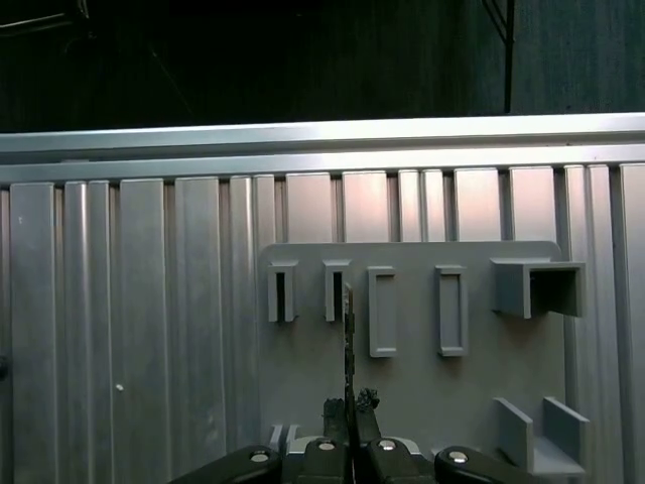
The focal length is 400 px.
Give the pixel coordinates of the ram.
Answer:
(350, 327)

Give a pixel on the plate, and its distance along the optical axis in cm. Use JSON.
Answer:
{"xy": [403, 383], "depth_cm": 27.1}

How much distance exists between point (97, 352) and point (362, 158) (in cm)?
23.0

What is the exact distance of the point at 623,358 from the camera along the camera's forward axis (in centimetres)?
27.8

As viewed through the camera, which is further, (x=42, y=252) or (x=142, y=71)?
(x=142, y=71)

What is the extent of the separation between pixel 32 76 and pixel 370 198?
1.275 meters

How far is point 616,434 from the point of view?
27.6 cm

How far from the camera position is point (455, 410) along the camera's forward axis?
0.270 m

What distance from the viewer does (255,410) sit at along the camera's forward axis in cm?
27.7

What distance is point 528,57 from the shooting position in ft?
3.665

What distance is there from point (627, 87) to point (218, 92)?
1.156 m

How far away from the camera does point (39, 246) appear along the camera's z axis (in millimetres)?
279

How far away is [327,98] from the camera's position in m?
1.097

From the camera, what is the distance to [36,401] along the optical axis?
0.277 meters

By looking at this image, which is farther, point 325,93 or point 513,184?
point 325,93

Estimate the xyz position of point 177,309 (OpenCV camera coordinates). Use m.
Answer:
(-0.100, 0.043, 0.278)

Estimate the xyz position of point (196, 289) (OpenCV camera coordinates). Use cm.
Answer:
(-8.7, 3.0, 27.8)

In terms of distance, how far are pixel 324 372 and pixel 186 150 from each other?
18.2cm
